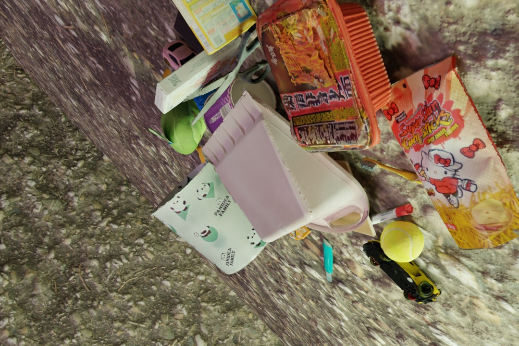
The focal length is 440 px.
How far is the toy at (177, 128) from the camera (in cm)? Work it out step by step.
Opposite edges: (187, 101), (187, 154)
True size across the line of sight ≈ 11.5 cm
Size in the image = 154 - 101 = 53 px
Distance = focal length · true size / size in the image = 440 · 11.5 / 53 = 95.5 cm
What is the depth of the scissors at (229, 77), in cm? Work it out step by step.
Opposite edges: (253, 27), (191, 124)
True size across the line of sight ≈ 16.6 cm
Size in the image = √((253 - 191)² + (124 - 27)²) = 115 px
Distance = focal length · true size / size in the image = 440 · 16.6 / 115 = 63.5 cm
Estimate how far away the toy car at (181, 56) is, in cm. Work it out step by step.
Opposite edges: (163, 76), (196, 51)
True size across the line of sight ≈ 7.9 cm
Size in the image = √((196 - 163)² + (76 - 51)²) = 41 px
Distance = focal length · true size / size in the image = 440 · 7.9 / 41 = 84.8 cm
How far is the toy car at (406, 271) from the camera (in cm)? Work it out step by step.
Opposite edges: (369, 240), (431, 302)
True size across the line of sight ≈ 15.5 cm
Size in the image = √((431 - 369)² + (302 - 240)²) = 88 px
Distance = focal length · true size / size in the image = 440 · 15.5 / 88 = 77.5 cm
